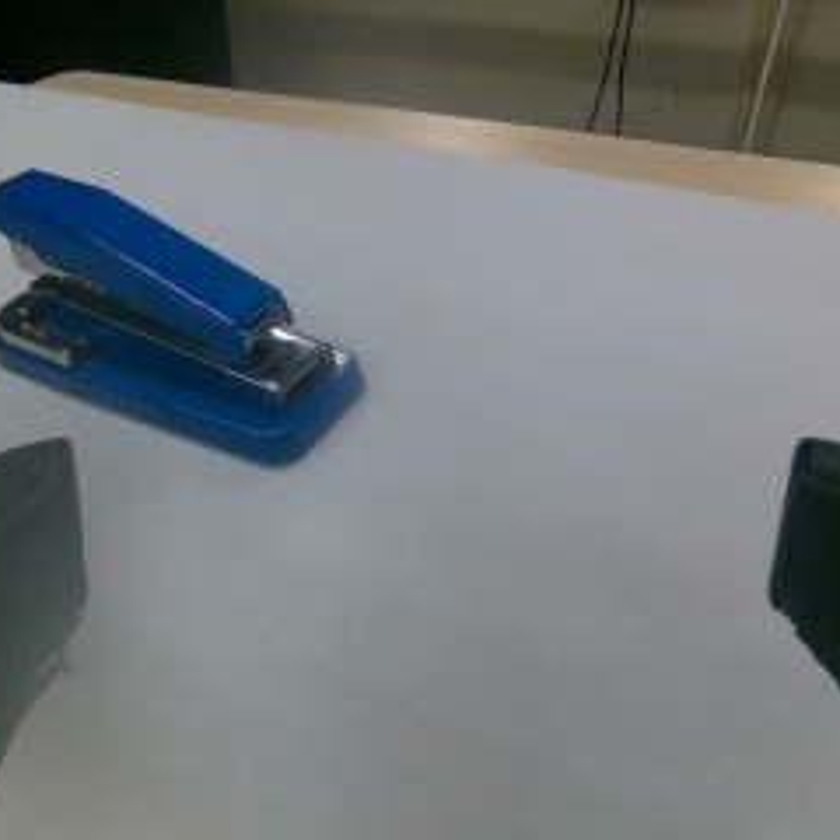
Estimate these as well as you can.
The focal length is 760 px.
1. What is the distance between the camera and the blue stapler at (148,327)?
9.5 inches
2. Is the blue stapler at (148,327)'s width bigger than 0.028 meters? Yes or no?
yes
